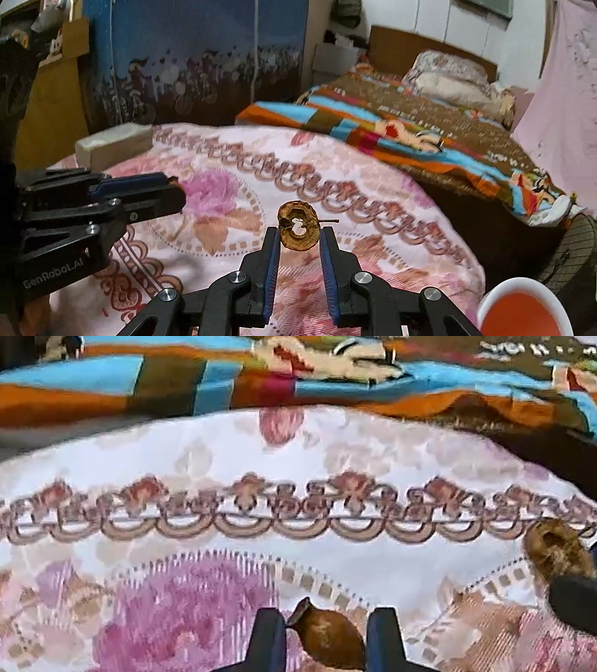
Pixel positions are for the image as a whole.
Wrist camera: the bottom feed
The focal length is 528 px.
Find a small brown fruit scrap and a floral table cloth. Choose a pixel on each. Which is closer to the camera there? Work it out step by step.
Small brown fruit scrap: at (325, 636), depth ≈ 12.5 cm
Floral table cloth: at (160, 567), depth ≈ 19.7 cm
Compare the depths: 12.5 < 19.7
Answer: small brown fruit scrap
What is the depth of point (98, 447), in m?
0.267
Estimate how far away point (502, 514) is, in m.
0.250
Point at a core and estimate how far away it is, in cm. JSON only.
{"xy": [561, 547], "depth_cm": 15.9}
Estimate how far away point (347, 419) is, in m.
0.289
